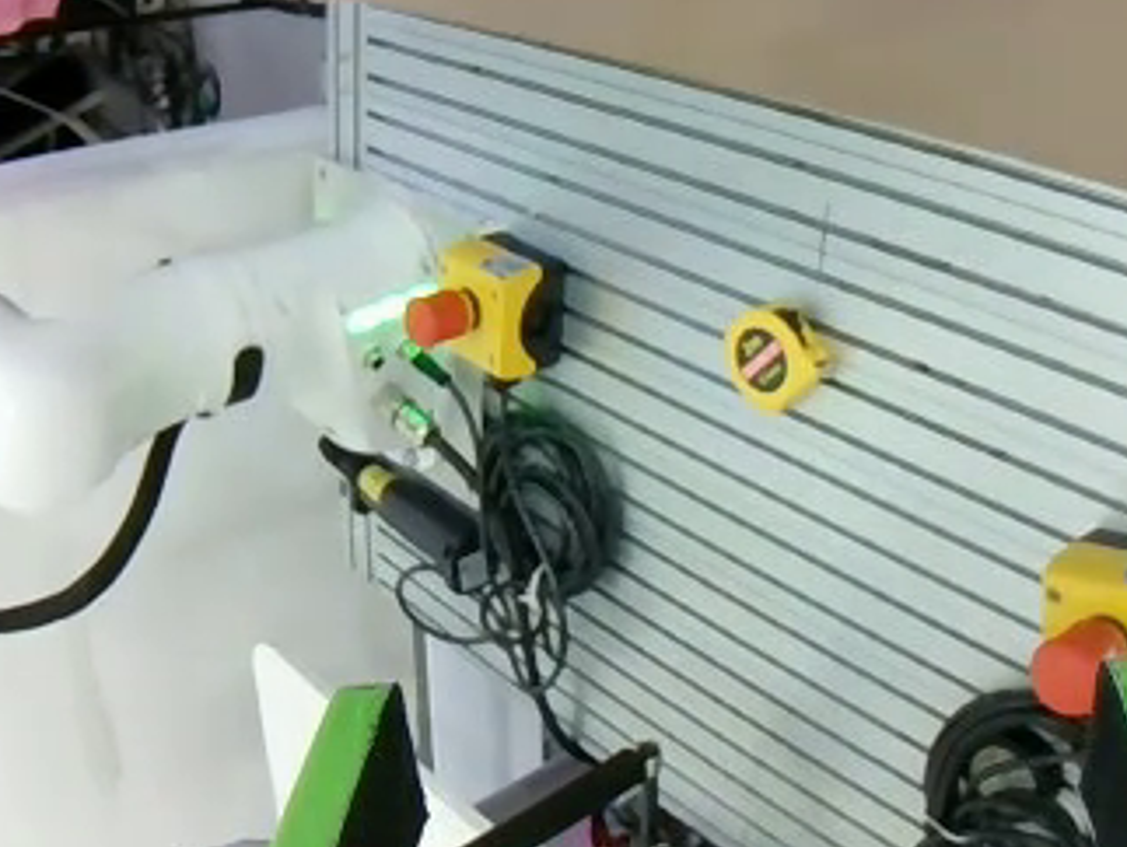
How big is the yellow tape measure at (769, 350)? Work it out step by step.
Actual size ≈ 5.9 cm
Endpoints: (742, 315), (803, 396)
Size in pixels = √((803 - 742)² + (396 - 315)²) = 101 px
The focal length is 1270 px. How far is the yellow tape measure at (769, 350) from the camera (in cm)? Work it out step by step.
Distance from the camera = focal length · actual size / size in pixels = 1270 · 5.9 / 101 = 74.2 cm
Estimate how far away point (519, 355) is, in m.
0.861
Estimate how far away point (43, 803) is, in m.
2.015
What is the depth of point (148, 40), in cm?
327.1
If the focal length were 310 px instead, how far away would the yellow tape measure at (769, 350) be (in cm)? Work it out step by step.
Distance from the camera = focal length · actual size / size in pixels = 310 · 5.9 / 101 = 18.1 cm
